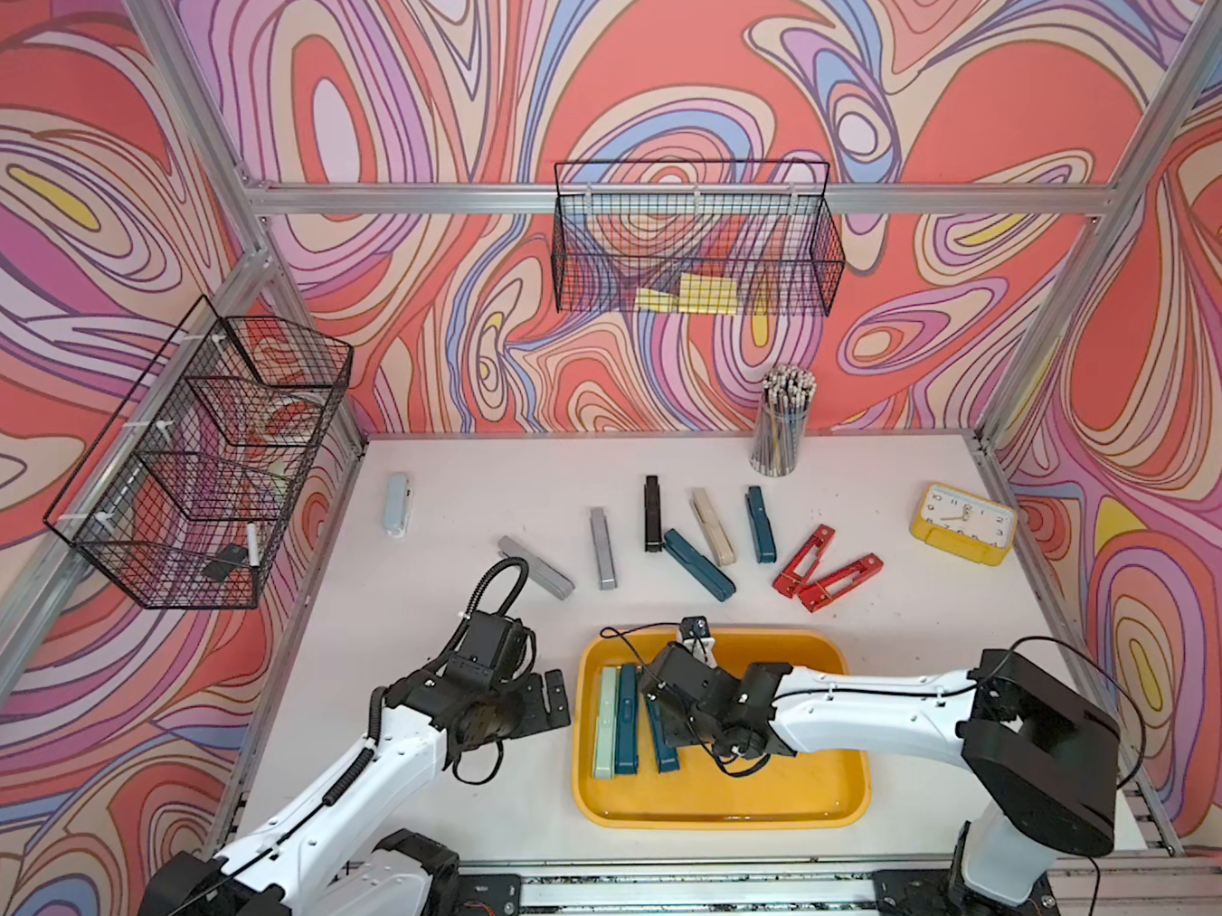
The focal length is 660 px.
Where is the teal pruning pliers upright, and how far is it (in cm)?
(765, 549), 103.6 cm
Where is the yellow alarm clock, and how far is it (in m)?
(952, 519), 1.080 m
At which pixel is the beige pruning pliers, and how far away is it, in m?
(724, 548), 1.036 m
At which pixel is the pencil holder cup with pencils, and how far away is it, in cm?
(780, 440), 111.2 cm
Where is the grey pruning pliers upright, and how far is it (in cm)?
(601, 540), 105.1 cm
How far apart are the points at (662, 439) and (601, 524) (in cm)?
27.9
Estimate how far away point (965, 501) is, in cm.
110.2
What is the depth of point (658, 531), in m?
1.060
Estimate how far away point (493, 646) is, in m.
0.661
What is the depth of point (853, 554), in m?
1.060
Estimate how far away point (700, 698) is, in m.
0.660
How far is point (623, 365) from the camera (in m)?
1.162
